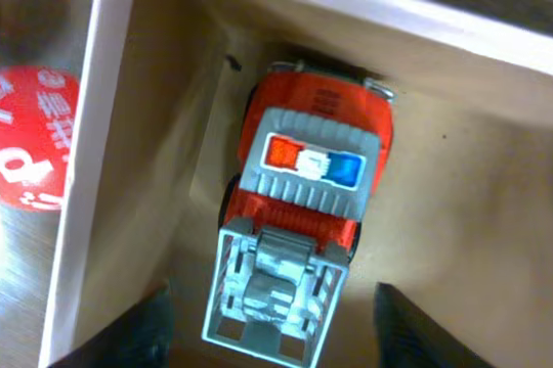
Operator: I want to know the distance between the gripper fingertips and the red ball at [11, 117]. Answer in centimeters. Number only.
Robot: 11.8
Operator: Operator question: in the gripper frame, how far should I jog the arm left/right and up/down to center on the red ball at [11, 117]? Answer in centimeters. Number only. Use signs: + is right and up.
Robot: -9.7, 4.2
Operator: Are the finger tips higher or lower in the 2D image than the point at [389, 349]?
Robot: higher
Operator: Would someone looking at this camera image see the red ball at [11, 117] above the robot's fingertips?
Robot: yes
